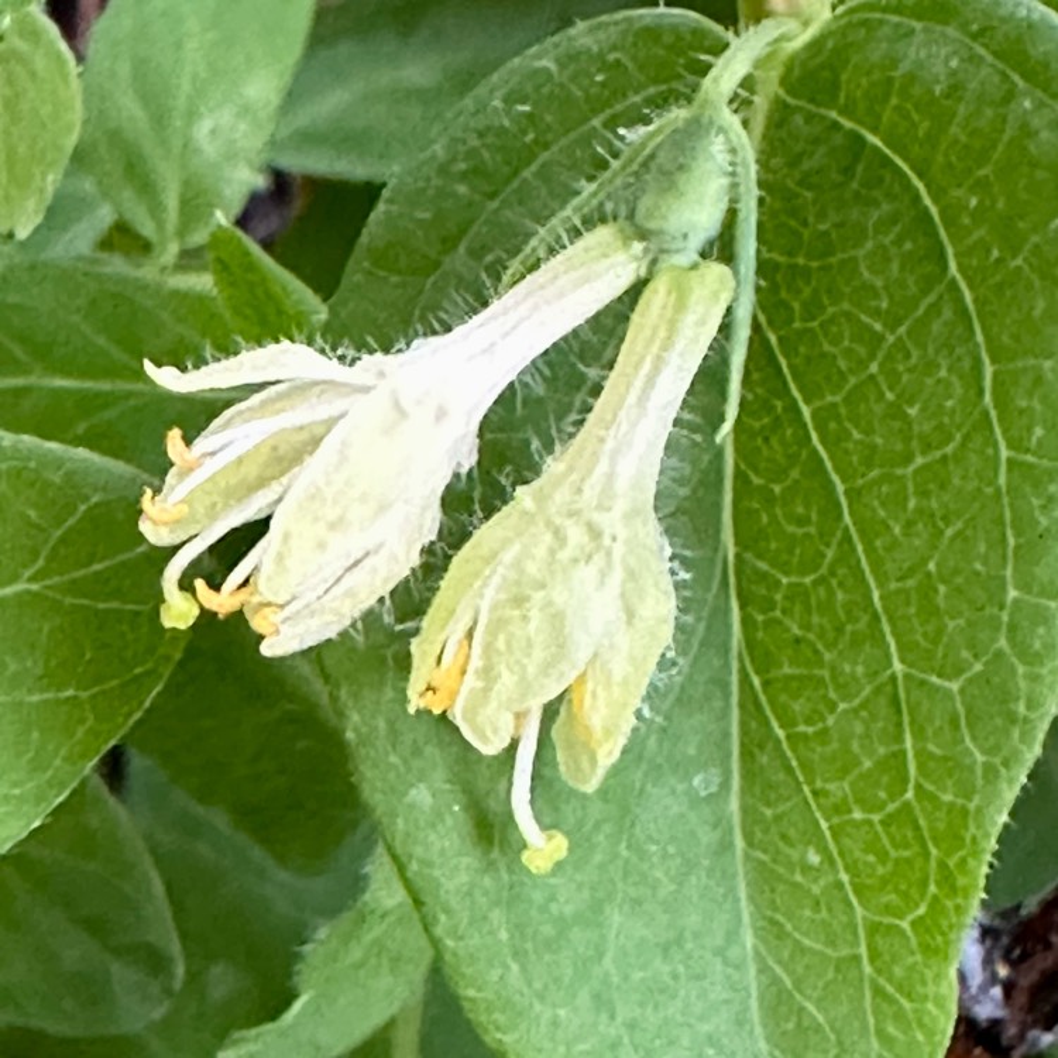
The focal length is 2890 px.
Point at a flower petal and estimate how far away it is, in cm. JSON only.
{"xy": [619, 663], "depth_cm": 7.0}
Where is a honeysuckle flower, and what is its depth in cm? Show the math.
Position in the image: (573, 572)
Edge pixels: (522, 855), (696, 267)
Apparent span = √((696 - 522)² + (855 - 267)²) = 613 px
Physical span ≈ 1.5 cm
Depth = focal length × physical span / apparent span = 2890 × 1.5 / 613 = 7.1 cm
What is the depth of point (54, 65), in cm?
8.3
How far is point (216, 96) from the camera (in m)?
0.091
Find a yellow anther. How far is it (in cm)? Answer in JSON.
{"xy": [580, 713], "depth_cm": 7.1}
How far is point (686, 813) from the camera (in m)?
0.080
